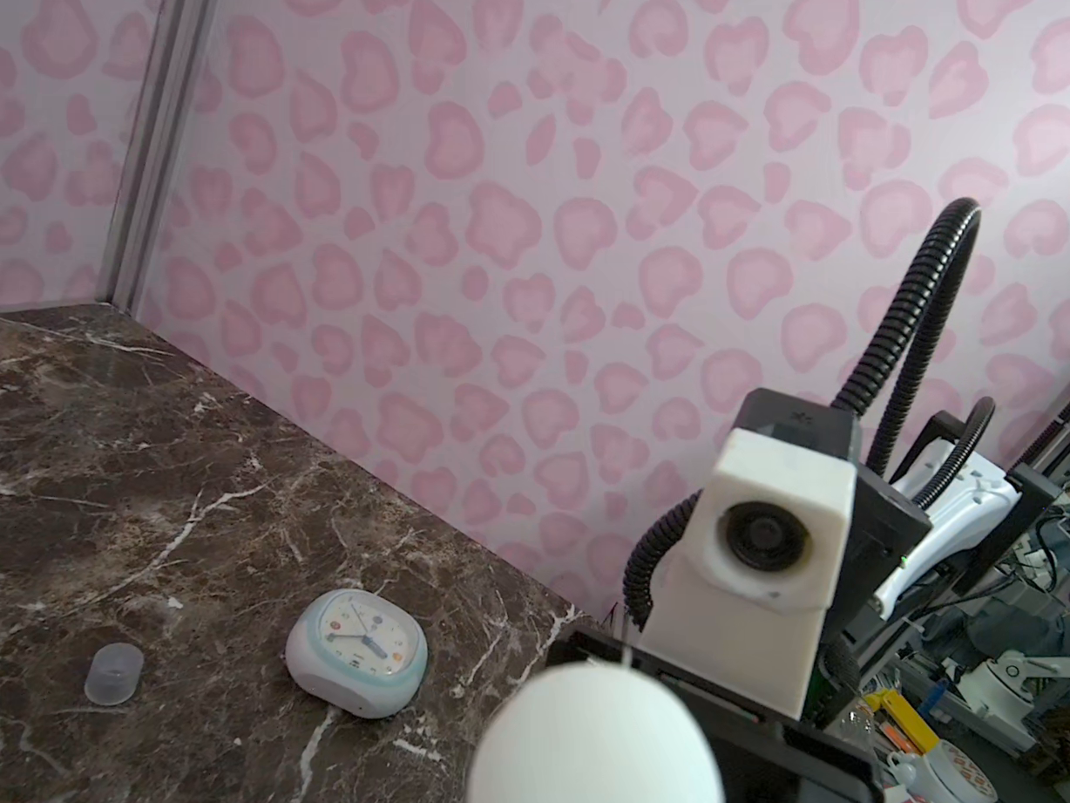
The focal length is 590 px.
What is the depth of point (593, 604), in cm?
80.8
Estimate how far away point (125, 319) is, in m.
0.678
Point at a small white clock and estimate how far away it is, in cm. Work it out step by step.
Position in the image: (357, 656)
Opposite edges: (297, 621), (420, 681)
Size in pixels = √((420 - 297)² + (681 - 621)²) = 137 px
Real size ≈ 10.1 cm
Distance = focal length · real size / size in pixels = 590 · 10.1 / 137 = 43.5 cm
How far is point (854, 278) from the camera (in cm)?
64.2
